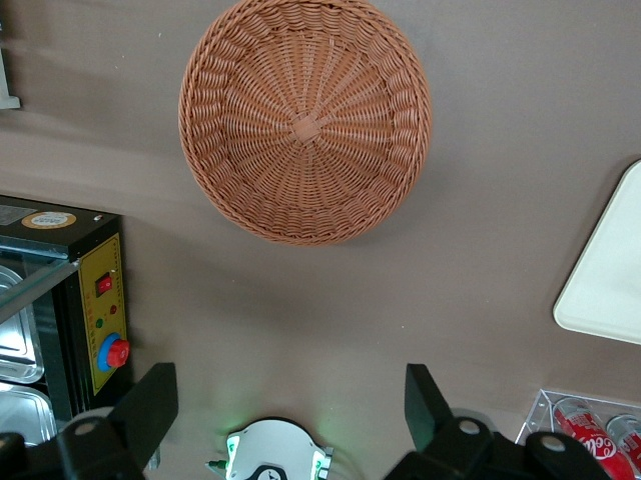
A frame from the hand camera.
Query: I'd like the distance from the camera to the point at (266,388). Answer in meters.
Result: 0.688 m
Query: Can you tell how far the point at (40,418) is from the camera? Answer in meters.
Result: 0.581 m
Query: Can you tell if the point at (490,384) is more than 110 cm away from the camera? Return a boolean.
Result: false
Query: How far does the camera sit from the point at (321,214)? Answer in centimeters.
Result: 52.8 cm
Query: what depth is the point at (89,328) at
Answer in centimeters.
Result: 52.8 cm
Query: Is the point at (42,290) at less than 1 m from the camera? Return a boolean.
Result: true
